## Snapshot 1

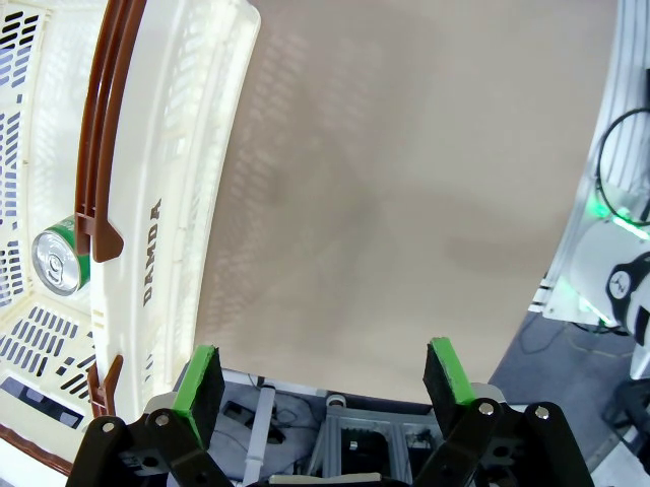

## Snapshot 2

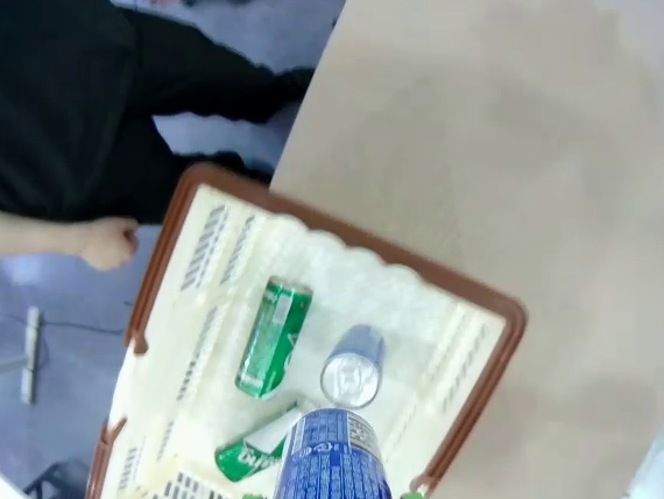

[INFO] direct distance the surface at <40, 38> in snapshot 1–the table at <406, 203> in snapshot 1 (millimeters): 423
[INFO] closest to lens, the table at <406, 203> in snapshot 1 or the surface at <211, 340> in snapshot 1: table at <406, 203> in snapshot 1
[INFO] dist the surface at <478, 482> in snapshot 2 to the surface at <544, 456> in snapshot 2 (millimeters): 89
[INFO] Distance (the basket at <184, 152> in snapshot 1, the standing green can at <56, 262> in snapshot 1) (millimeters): 125
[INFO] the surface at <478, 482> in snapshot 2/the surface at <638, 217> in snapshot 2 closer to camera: surface at <638, 217> in snapshot 2
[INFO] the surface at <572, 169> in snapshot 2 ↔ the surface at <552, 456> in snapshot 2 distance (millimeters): 344
